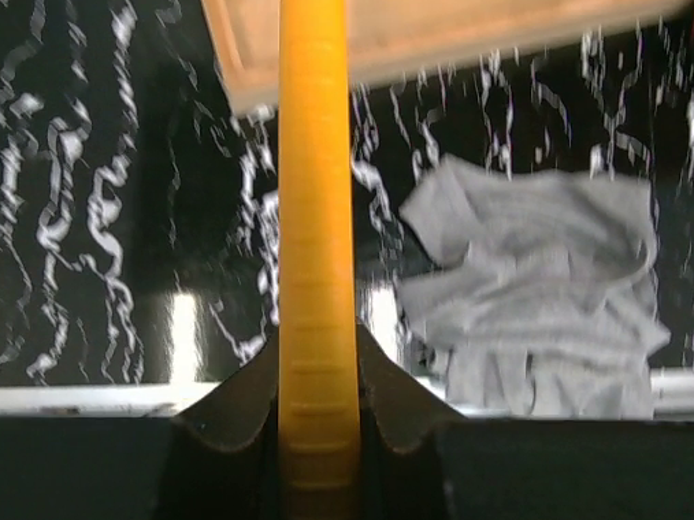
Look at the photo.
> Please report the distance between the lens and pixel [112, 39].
17.4 inches
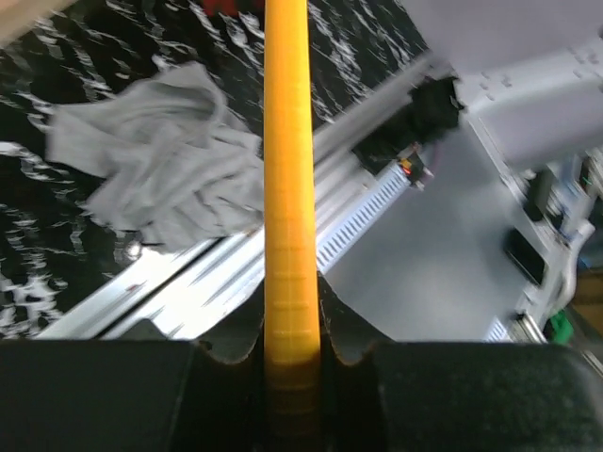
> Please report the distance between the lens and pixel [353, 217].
23.5 inches
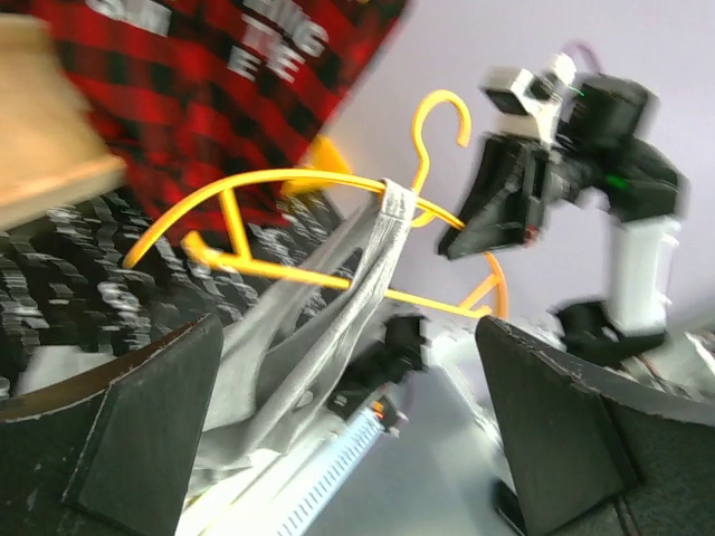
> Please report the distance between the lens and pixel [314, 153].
39.8 inches
